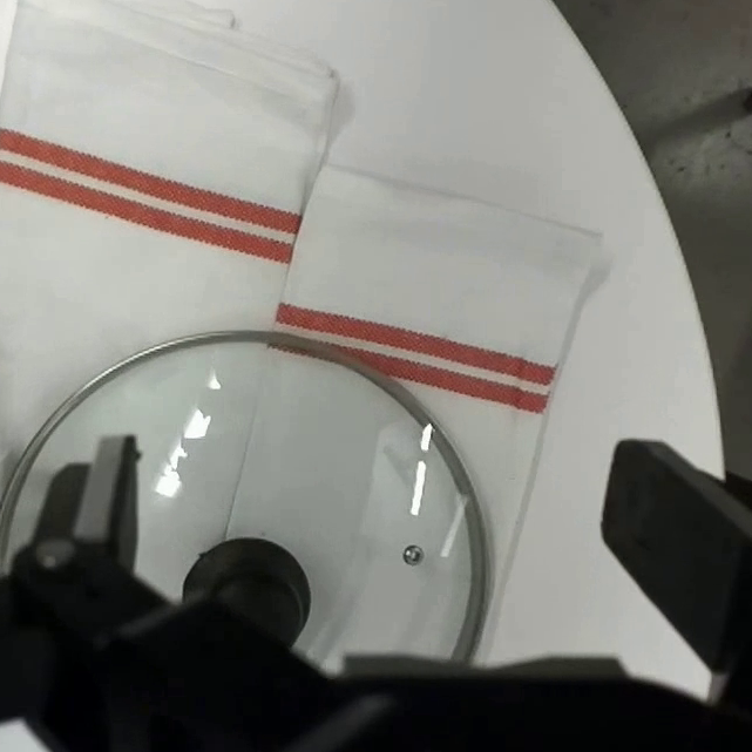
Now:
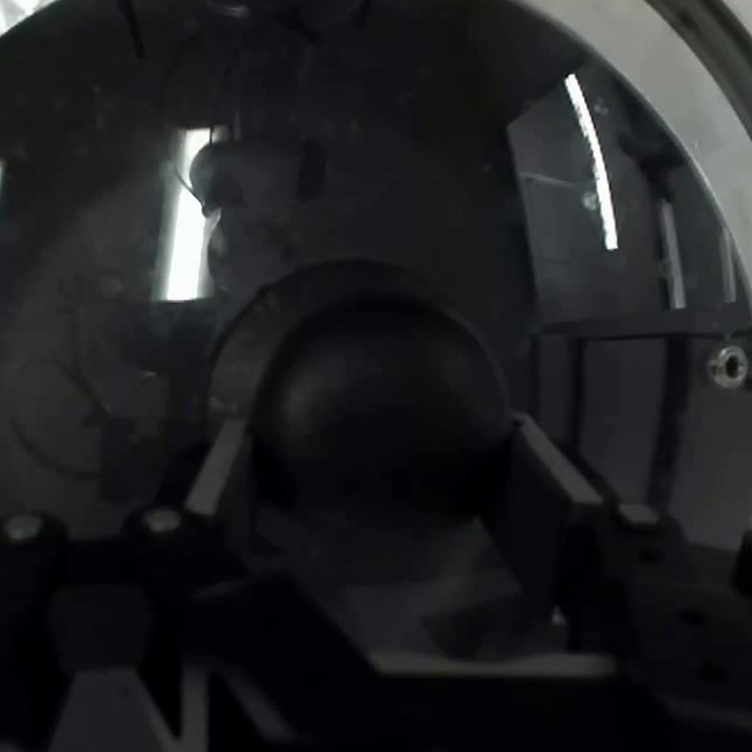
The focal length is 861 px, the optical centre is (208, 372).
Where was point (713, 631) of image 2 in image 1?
on the gripper
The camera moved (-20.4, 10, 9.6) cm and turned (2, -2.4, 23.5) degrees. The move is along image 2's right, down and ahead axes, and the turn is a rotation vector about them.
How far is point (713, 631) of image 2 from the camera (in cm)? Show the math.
Match in image 1: it moves with the camera, so can't triangulate
Depth by eye ≈ 9.1 cm
